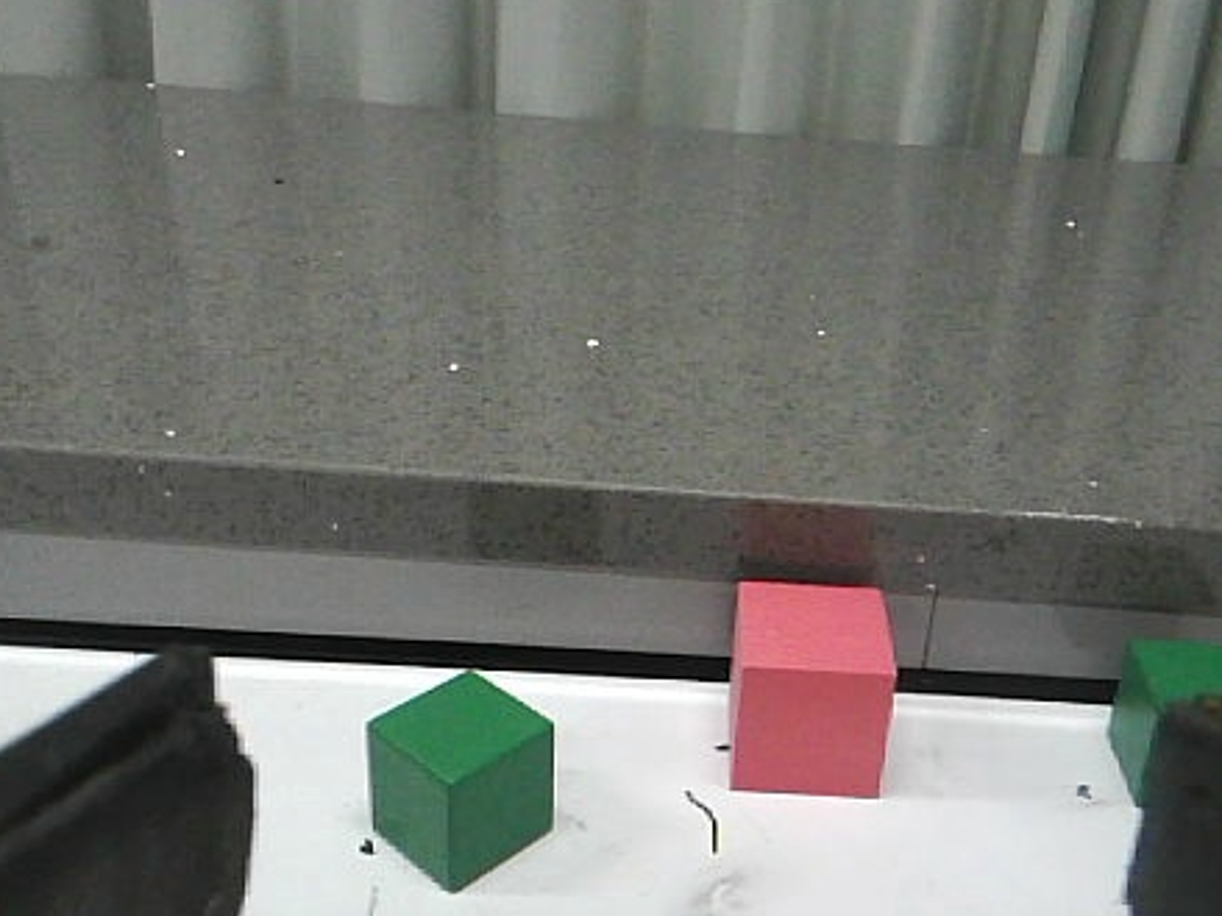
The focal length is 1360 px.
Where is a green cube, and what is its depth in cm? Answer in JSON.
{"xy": [463, 778], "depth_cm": 46.2}
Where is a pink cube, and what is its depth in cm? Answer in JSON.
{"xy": [811, 689], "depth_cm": 51.3}
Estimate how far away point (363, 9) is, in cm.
109.8
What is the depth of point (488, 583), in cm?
58.4
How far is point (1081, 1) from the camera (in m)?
1.082
